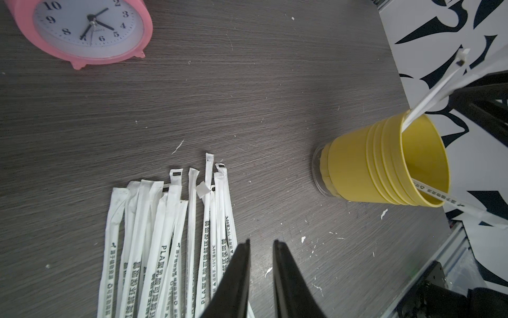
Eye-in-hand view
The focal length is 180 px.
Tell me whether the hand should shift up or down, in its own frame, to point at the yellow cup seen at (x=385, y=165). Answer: down
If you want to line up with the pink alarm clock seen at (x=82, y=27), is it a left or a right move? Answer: left
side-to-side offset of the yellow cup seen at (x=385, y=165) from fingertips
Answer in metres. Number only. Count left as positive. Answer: -0.154
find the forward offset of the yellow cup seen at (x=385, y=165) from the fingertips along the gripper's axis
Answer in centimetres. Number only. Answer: 12.5
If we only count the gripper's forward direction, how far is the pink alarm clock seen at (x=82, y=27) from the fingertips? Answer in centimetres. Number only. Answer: 14.4
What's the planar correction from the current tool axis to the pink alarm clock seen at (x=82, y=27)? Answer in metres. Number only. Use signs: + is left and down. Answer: (0.173, -0.112)
